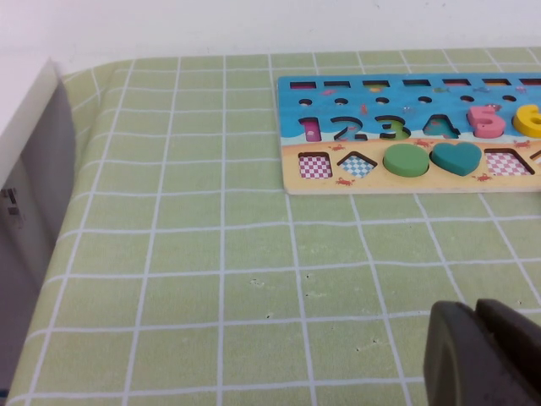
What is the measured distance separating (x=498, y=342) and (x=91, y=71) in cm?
53.1

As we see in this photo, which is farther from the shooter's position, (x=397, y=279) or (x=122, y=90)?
(x=122, y=90)

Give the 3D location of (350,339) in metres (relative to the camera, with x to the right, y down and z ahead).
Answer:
(0.041, 0.070, 0.276)

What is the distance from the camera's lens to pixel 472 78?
504 mm

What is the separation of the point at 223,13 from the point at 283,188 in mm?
256

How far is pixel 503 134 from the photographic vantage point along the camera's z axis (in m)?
0.42

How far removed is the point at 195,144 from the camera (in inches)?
16.59

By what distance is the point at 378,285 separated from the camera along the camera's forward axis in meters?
0.30

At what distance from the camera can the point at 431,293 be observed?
0.30m

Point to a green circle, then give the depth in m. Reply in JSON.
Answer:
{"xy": [406, 159], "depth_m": 0.387}

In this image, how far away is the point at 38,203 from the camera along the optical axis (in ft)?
2.09

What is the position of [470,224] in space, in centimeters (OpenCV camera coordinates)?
(13.3, 1.1, 34.9)

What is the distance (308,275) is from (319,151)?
0.421 feet

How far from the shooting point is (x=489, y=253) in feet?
1.08

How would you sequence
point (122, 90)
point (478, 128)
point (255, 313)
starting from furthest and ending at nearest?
1. point (122, 90)
2. point (478, 128)
3. point (255, 313)

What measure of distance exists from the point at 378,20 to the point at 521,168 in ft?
0.82

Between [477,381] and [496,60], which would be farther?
[496,60]

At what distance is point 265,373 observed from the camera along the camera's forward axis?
0.26 meters

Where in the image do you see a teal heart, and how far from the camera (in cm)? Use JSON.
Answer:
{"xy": [457, 157], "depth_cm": 38.8}
